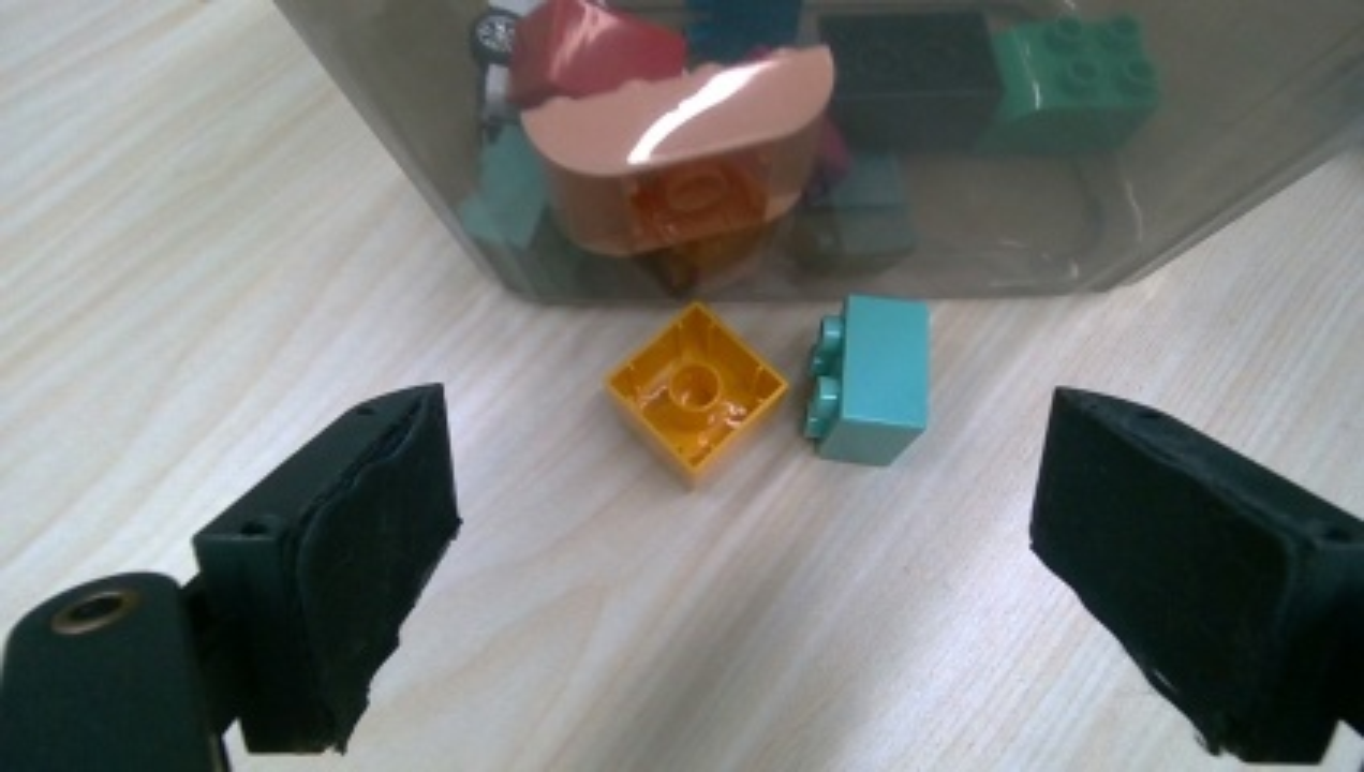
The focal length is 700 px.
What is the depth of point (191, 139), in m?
0.224
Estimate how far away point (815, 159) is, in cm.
13.1
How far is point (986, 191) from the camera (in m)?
0.142
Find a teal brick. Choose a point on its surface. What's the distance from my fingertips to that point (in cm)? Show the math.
Where the fingertips would meet: at (741, 433), depth ≈ 11.4 cm
Teal brick: at (870, 355), depth ≈ 15.9 cm
Ahead = object depth - fingertip depth = 15.9 - 11.4 = 4.5 cm
Right of the fingertips ≈ 3.3 cm
Down from the fingertips ≈ -1.5 cm
Total distance = sqrt(ahead^2 + right^2 + down^2) = sqrt(4.5^2 + 3.3^2 + (-1.5)^2) = 5.8 cm
